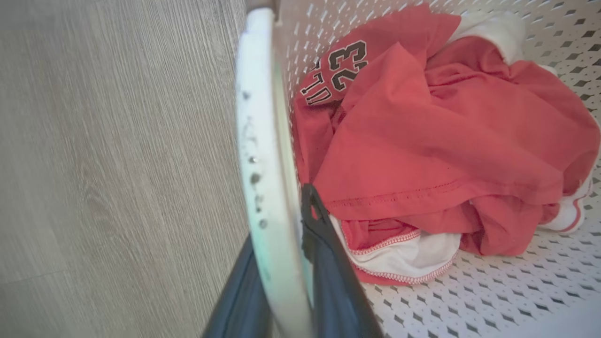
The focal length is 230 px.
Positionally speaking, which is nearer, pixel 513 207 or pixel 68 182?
pixel 513 207

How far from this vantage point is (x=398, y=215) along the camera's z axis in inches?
5.75

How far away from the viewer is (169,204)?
11.46 inches

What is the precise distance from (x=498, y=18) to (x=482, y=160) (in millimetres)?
122

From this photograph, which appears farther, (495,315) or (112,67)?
(112,67)

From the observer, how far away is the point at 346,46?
158 mm

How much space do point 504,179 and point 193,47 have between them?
0.334m

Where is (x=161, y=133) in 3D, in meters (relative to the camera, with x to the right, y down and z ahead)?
(-0.171, -0.033, 0.283)

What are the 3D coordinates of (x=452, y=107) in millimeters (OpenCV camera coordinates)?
(101, -35, 148)

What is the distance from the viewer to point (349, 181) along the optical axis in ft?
0.482

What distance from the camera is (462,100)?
15.0 centimetres

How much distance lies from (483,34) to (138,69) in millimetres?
351

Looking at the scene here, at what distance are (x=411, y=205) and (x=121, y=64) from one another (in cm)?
35.1

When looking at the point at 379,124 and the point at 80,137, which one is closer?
the point at 379,124

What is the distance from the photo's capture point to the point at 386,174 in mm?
143

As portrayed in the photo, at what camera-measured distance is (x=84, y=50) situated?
0.273m

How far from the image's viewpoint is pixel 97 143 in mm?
279

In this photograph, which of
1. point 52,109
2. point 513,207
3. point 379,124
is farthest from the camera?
point 52,109

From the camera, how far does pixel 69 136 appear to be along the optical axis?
27.6 centimetres

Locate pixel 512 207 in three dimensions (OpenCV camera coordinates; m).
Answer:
(0.151, 0.034, 0.155)

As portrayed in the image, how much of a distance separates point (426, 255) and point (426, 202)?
0.174 ft

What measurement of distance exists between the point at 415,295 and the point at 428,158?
99mm

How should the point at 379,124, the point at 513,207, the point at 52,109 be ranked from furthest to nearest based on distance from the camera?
1. the point at 52,109
2. the point at 513,207
3. the point at 379,124
